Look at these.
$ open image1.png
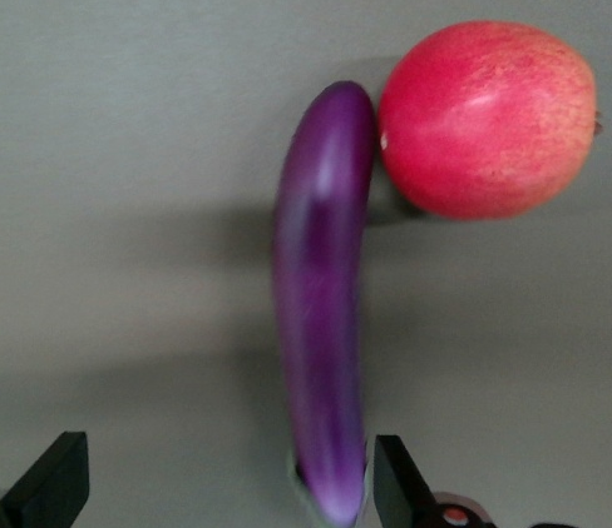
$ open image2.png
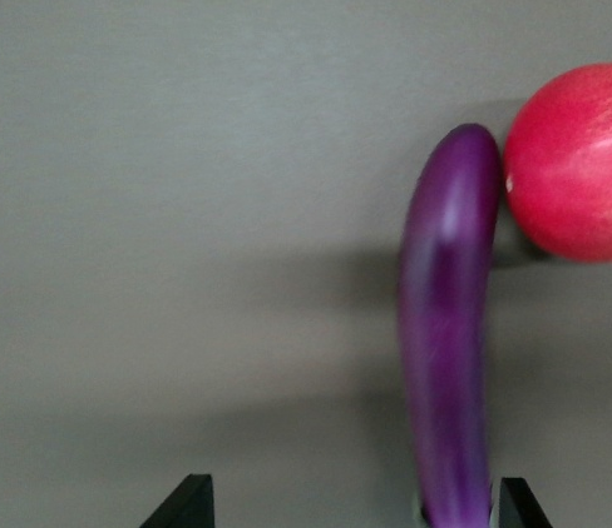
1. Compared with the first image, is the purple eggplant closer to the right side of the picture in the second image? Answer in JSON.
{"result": "yes"}
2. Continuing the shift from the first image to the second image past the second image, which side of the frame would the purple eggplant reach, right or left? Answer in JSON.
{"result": "right"}
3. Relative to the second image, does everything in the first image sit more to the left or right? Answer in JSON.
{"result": "left"}
